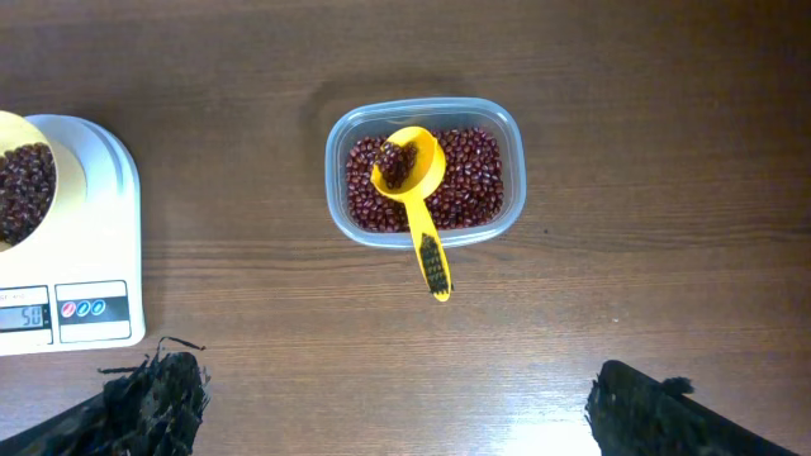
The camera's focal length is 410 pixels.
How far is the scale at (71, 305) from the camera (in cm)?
38.4
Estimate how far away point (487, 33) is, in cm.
42.2
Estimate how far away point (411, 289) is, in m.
0.39
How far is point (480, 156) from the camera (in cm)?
36.2
